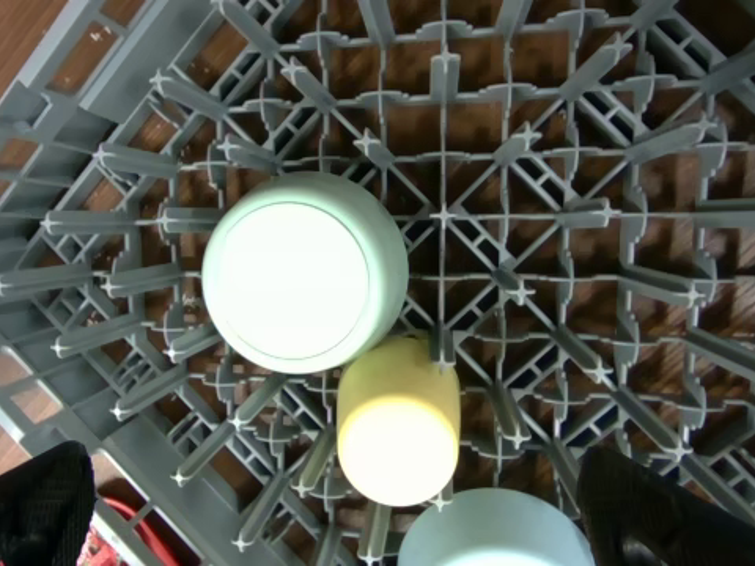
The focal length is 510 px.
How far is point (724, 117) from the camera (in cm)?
29.8
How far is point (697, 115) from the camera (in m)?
0.296
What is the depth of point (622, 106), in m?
0.298
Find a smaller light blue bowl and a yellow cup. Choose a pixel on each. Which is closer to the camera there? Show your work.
Smaller light blue bowl: at (499, 527), depth ≈ 27.9 cm
Yellow cup: at (397, 395), depth ≈ 24.2 cm
Comparison: 24.2 < 27.9
Closer: yellow cup
